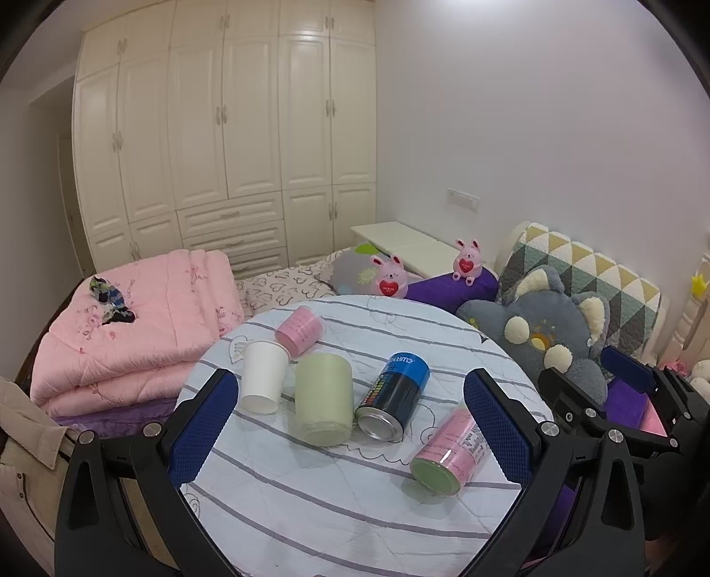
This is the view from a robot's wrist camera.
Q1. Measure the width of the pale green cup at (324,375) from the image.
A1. About 6.9cm.

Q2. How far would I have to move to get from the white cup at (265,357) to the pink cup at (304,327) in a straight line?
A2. About 9.7cm.

